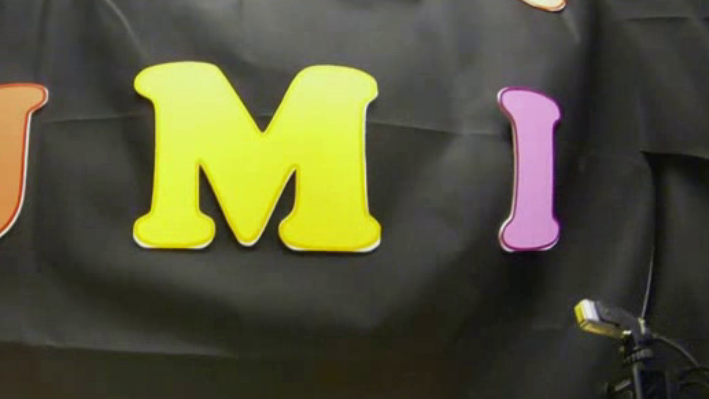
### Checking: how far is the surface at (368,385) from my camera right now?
25.4 inches

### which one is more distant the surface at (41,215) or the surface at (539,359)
the surface at (539,359)

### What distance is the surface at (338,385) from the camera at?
24.9 inches

